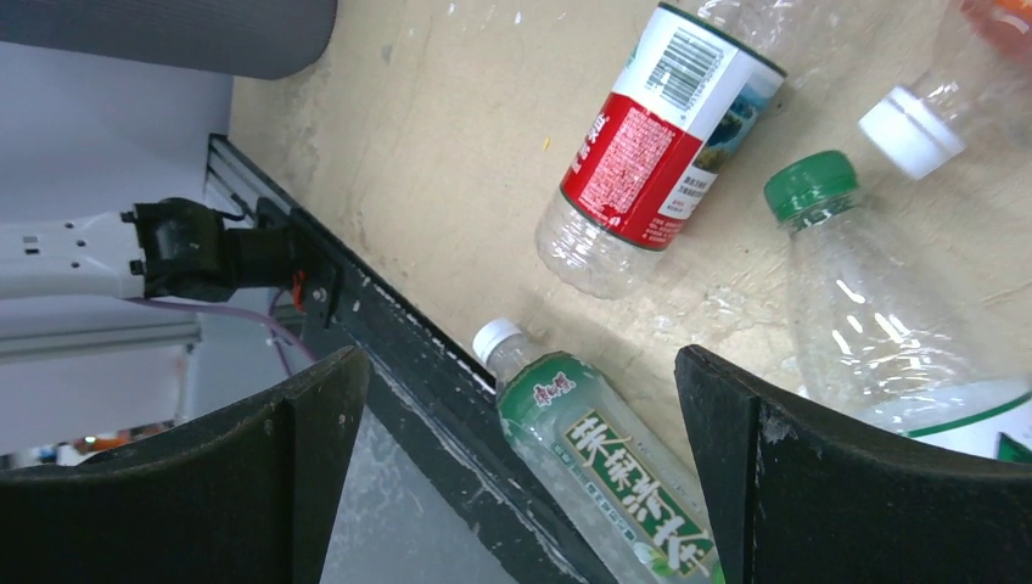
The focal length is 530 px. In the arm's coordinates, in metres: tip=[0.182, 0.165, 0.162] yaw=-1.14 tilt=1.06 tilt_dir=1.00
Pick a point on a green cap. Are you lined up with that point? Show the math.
Green cap: at (814, 181)
Going straight down, the gripper lands at: (737, 315)
Error right in the image: about 0.046 m
Error up in the image: about 0.055 m
Image right, in the arm's axes = (cos(yaw), sin(yaw)) = (cos(-1.14), sin(-1.14)) = (0.418, -0.909)
Image up, in the arm's axes = (-sin(yaw), cos(yaw)) = (0.909, 0.418)
Move = error right * image right + error up * image up = 0.046 * (0.418, -0.909) + 0.055 * (0.909, 0.418) = (0.069, -0.019) m
New position = tip + move = (0.182, 0.165) + (0.069, -0.019) = (0.251, 0.146) m
Distance to move = sqrt(0.069^2 + (-0.019)^2) = 0.072 m
Lined up (within 0.02 m)? 0.072 >= 0.02, so no
